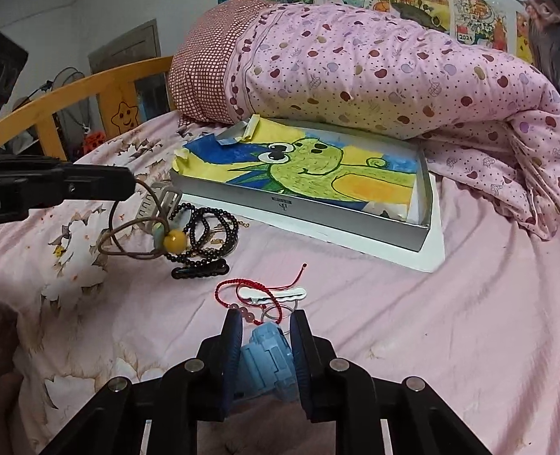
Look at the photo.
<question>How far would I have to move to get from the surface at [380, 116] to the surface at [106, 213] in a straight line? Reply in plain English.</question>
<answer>In the real scene, the surface at [380, 116] and the surface at [106, 213] are separated by 435 millimeters, point to point.</answer>
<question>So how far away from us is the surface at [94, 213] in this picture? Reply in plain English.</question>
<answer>The distance from the camera to the surface at [94, 213] is 316 millimeters.</answer>
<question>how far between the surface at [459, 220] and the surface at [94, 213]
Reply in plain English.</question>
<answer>Between the surface at [459, 220] and the surface at [94, 213], the distance is 526 millimeters.</answer>
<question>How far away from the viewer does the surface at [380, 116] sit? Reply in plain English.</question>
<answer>Along the camera's viewing axis, the surface at [380, 116] is 364 millimeters out.</answer>
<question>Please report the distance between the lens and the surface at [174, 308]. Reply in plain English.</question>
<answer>Seen from the camera, the surface at [174, 308] lies at a depth of 199 millimeters.</answer>
